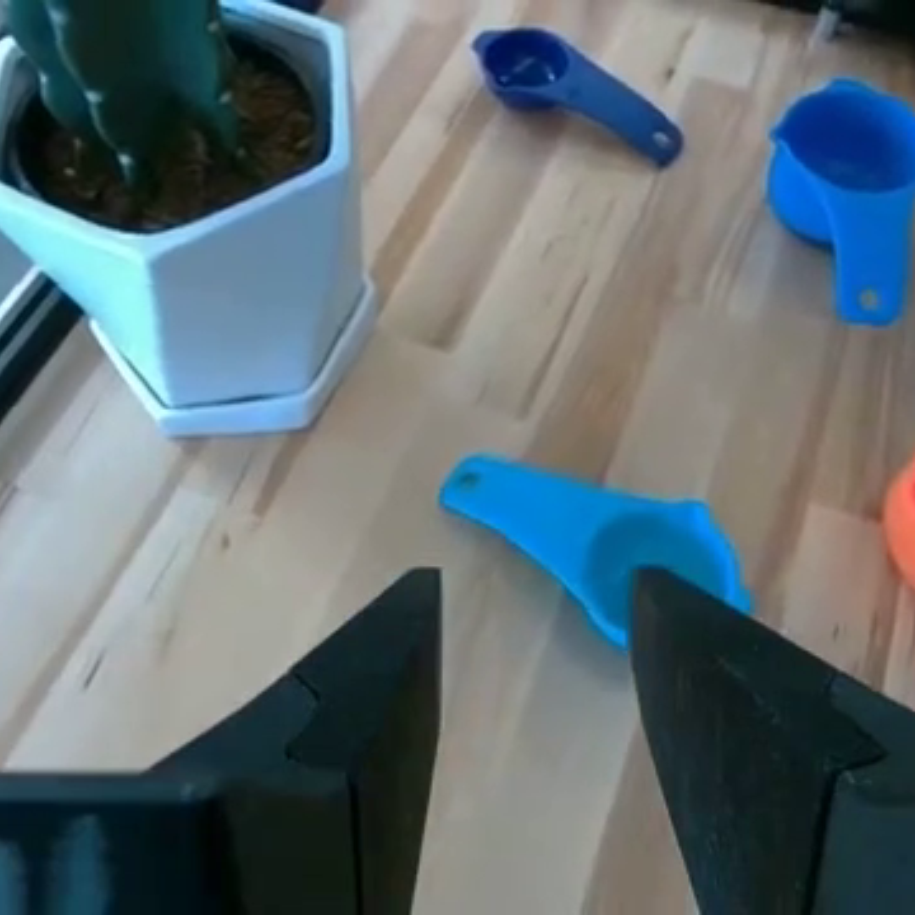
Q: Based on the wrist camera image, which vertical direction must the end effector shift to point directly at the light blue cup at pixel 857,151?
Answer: up
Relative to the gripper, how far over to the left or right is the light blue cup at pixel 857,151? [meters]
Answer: right 0.190
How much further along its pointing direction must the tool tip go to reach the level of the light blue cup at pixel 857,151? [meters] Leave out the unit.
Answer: 0.361
